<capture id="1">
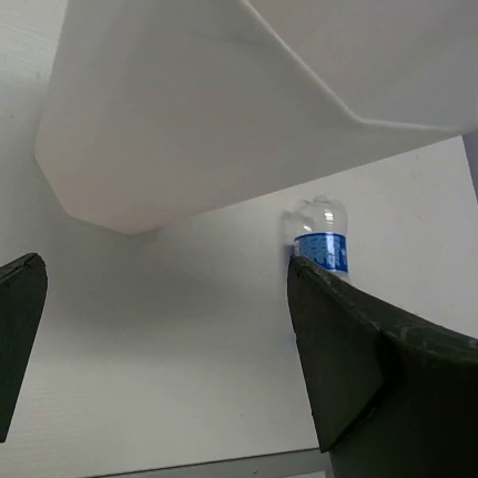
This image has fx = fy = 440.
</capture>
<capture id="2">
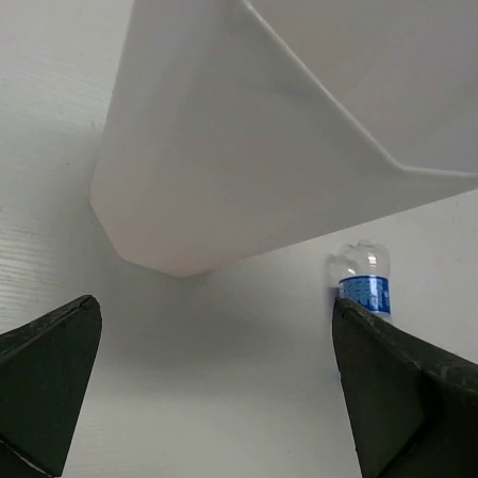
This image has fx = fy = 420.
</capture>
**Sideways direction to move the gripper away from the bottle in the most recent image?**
Left

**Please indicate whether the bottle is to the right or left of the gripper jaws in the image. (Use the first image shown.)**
Right

